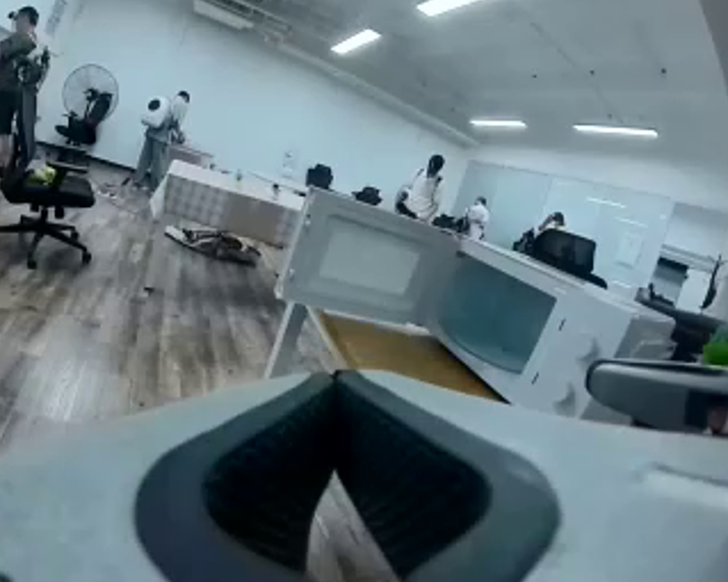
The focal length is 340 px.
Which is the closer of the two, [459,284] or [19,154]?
[459,284]

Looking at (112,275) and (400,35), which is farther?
(400,35)

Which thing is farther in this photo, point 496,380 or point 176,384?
point 176,384

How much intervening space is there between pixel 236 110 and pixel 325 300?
506.4cm

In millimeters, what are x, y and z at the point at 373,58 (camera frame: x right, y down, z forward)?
(209, -3845, 4876)

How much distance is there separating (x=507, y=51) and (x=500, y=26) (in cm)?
52.8

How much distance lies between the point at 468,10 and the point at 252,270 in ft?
12.43

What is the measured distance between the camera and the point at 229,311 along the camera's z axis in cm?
216.4

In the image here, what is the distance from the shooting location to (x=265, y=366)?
5.854ft

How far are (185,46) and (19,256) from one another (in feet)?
13.70

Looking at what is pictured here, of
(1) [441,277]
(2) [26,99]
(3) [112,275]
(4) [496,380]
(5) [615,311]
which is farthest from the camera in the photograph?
(3) [112,275]

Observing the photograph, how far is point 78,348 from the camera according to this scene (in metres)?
1.26

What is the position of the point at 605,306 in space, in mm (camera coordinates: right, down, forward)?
(353, 37, 463)

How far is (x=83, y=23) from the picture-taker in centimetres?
295.2

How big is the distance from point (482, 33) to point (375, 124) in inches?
97.41

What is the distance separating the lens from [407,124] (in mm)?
5704

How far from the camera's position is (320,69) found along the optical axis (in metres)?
4.82

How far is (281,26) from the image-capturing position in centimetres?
406.8

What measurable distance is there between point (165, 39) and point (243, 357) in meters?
4.89

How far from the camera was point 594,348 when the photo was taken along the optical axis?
470 mm

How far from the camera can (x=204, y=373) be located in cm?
153.4

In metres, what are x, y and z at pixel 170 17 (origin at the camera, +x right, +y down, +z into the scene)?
(-2.851, -3.890, 3.522)

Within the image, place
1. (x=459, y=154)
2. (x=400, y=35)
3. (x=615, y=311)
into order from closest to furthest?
(x=615, y=311), (x=400, y=35), (x=459, y=154)
